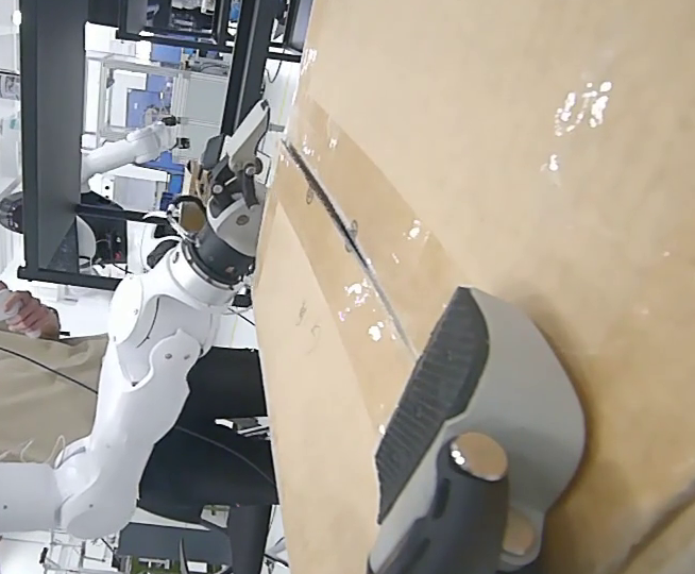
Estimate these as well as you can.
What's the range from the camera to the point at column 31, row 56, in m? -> 0.639 m
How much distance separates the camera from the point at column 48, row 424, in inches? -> 34.1 in
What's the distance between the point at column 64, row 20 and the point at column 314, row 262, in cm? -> 80.1 cm
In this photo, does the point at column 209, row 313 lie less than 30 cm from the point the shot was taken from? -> no
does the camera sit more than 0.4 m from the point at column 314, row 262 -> no
